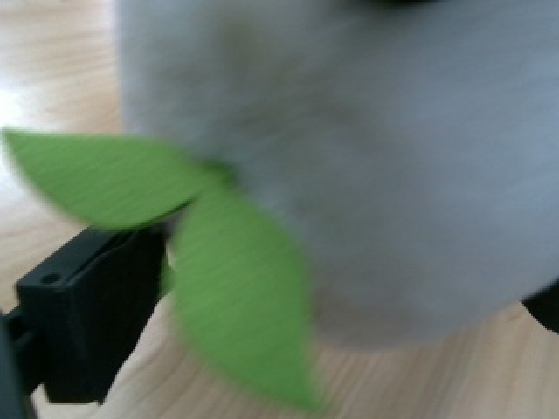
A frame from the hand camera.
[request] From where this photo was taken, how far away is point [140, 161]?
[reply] 67 mm
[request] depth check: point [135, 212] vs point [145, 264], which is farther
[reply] point [145, 264]
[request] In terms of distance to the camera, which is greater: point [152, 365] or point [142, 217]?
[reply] point [152, 365]
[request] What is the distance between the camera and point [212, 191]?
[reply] 65 mm
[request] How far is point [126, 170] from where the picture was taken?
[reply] 66 mm
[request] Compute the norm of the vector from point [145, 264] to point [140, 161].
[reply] 29 mm
